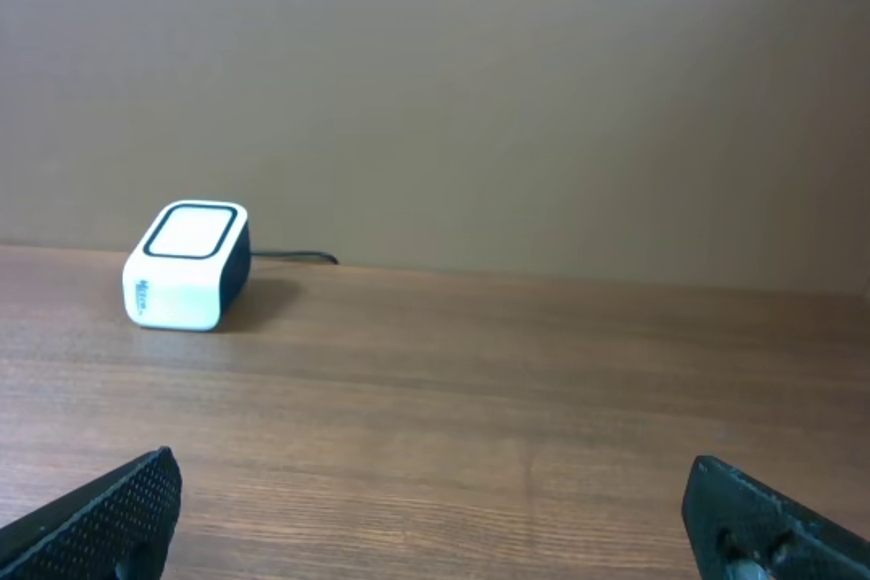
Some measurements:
how far is the hand from the small white box at (188, 265) at the finger tips
~43.9 centimeters
